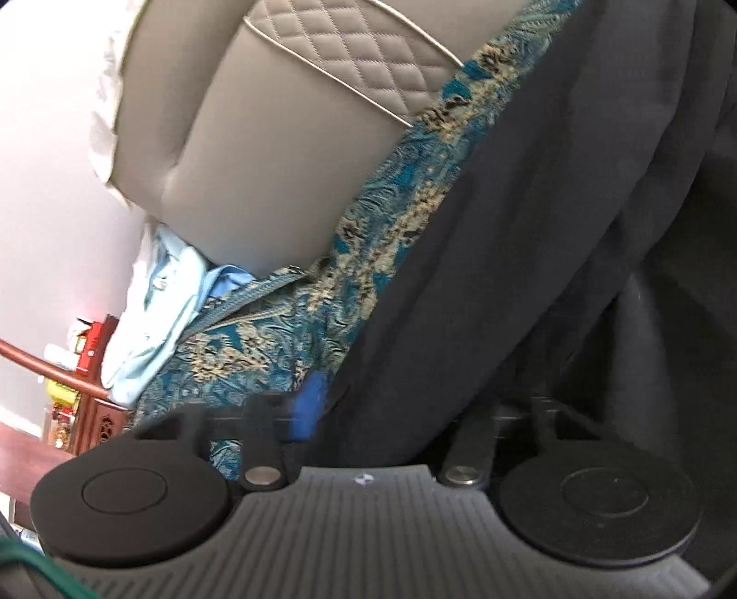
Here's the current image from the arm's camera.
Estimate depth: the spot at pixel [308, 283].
The camera is 0.424 m from the spot at pixel [308, 283].
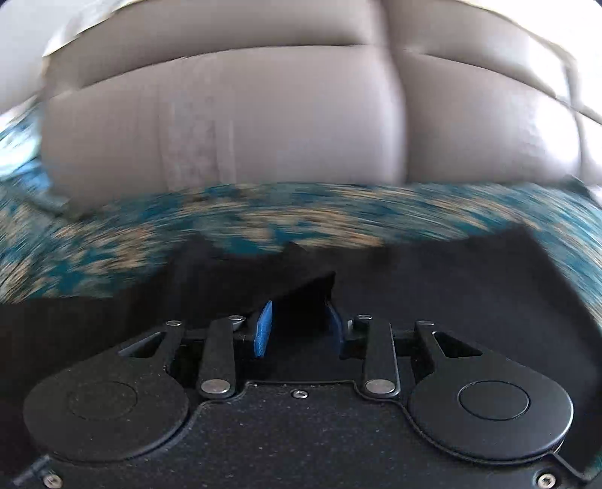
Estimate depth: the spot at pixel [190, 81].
The camera is 0.345 m from the spot at pixel [190, 81].
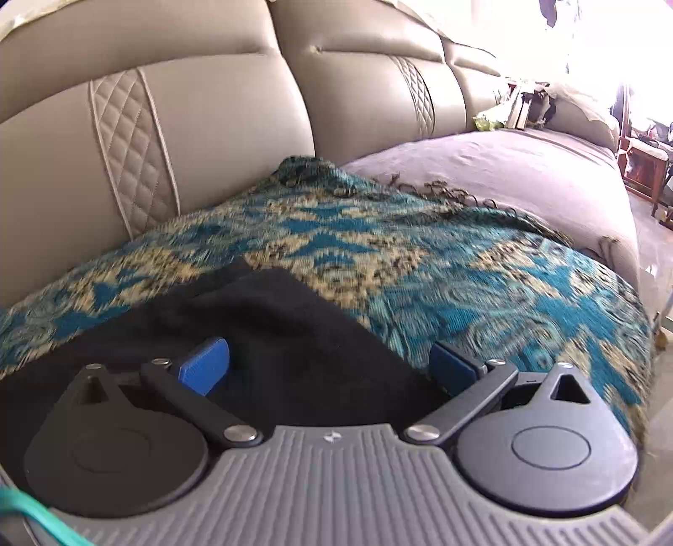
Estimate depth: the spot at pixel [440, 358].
The camera is 0.114 m from the spot at pixel [440, 358].
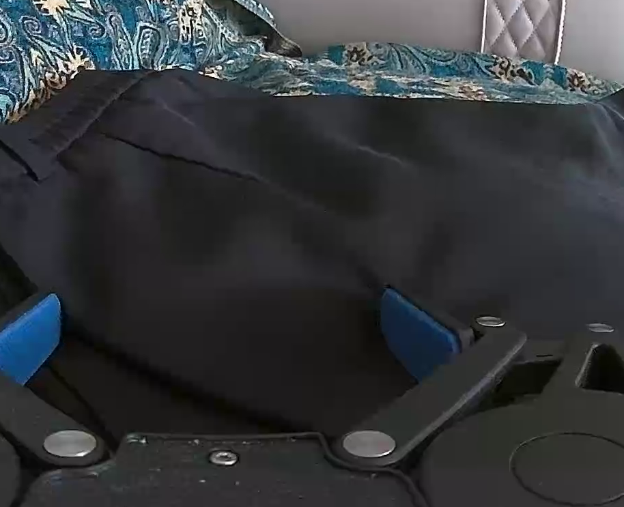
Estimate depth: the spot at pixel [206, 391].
The camera is 0.131 m from the spot at pixel [206, 391].
